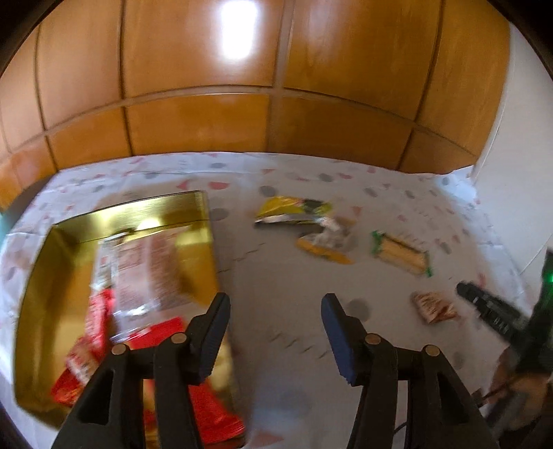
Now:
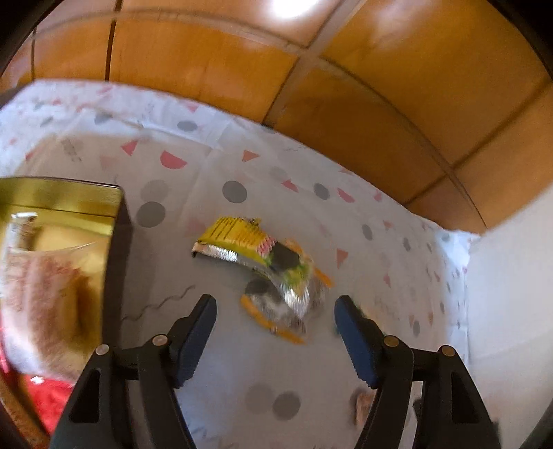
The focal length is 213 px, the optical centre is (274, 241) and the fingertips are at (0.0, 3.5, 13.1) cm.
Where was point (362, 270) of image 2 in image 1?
[378, 215]
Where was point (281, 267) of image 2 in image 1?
[313, 208]
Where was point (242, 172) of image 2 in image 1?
[267, 180]
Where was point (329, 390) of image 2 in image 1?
[388, 294]
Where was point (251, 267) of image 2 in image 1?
[296, 218]
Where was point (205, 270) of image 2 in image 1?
[267, 233]
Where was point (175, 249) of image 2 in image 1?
[243, 227]
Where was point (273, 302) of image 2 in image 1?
[318, 233]
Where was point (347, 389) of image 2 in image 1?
[403, 293]
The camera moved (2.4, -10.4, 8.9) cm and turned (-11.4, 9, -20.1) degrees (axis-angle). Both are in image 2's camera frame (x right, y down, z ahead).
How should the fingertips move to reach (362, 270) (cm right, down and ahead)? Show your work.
Same point in image 1: (378, 215)
Lens distortion: small
With the camera's turn undone = (378, 215) rotated by (11.4, -9, 20.1) degrees = (352, 205)
Disparity in y = 205 − 270 = -65 px
Pixels from centre = 205 − 241 = -36 px
Depth = (focal length × move down − pixels from centre × move ahead) ÷ disparity = (213 × (-10.4) − (-36) × 8.9) ÷ (-65) = (-2215.2 − (-320.4)) ÷ (-65) = -1894.8 ÷ (-65) = 29.2 cm
Right of the camera ≈ 12.9 cm
Down from the camera ≈ 4.3 cm
From the fingertips = (right, down, depth) − fingertips = (12.9, 4.3, 29.2) − (0.0, 3.5, 13.1) = (12.9, 0.8, 16.1) cm
Would the fingertips close on that exact spot? no
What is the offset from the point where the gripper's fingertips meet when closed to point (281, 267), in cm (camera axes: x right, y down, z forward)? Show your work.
Same point in image 1: (313, 208)
Lens distortion: small
With the camera's turn undone = (313, 208) rotated by (11.4, -9, 20.1) degrees = (297, 175)
Disparity in y = 175 − 267 = -92 px
Pixels from centre = 175 − 241 = -66 px
Depth = (focal length × move down − pixels from centre × move ahead) ÷ disparity = (213 × (-10.4) − (-66) × 8.9) ÷ (-92) = (-2215.2 − (-587.4)) ÷ (-92) = -1627.8 ÷ (-92) = 17.7 cm
Right of the camera = (x − centre x) × depth ÷ focal length = (281 − 274) × 17.7 ÷ 213 = 0.6 cm
Down from the camera = (y − centre y) × depth ÷ focal length = (267 − 241) × 17.7 ÷ 213 = 2.2 cm
From the fingertips = (right, down, depth) − fingertips = (0.6, 2.2, 17.7) − (0.0, 3.5, 13.1) = (0.6, -1.3, 4.6) cm
Would the fingertips close on that exact spot? no
